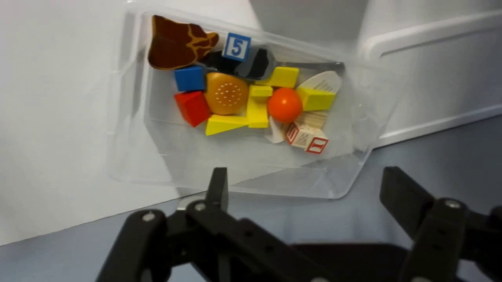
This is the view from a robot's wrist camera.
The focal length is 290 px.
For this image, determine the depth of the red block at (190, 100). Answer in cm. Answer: ~38.6 centimeters
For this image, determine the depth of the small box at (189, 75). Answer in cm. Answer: ~37.8 centimeters
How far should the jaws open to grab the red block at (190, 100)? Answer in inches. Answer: ~1.5 inches
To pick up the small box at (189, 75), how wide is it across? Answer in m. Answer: ~0.038 meters
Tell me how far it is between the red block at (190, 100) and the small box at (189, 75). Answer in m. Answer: ~0.032 meters
